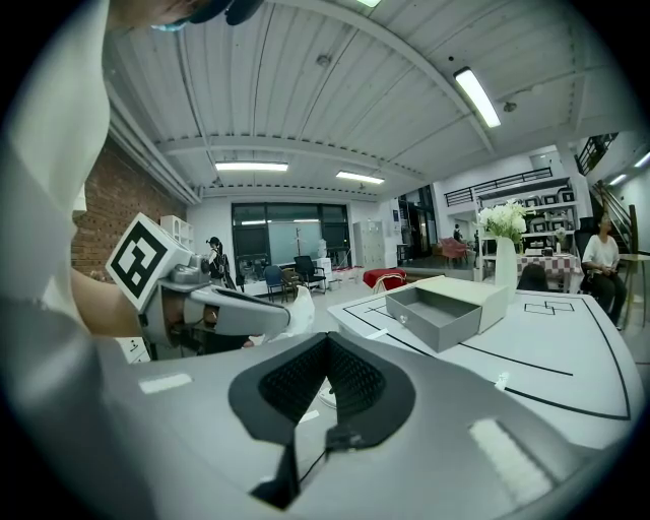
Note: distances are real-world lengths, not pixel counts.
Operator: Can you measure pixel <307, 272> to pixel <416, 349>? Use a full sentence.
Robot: From pixel <307, 272> to pixel <416, 349> it is 3.19 metres.
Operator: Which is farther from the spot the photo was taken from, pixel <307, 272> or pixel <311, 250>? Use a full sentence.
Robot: Comparing pixel <311, 250> and pixel <307, 272>, the more distant object is pixel <311, 250>.
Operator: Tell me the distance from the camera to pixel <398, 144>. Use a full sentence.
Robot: The distance between the lens and pixel <398, 144> is 2.25 metres.
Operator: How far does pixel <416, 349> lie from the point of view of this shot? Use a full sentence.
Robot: The distance from the camera to pixel <416, 349> is 0.24 metres.
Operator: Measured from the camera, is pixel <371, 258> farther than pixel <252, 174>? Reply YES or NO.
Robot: YES.
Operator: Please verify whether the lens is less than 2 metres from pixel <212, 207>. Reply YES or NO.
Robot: NO.
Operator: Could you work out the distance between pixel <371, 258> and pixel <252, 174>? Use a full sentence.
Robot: A straight line from pixel <371, 258> to pixel <252, 174> would be 3.75 metres long.
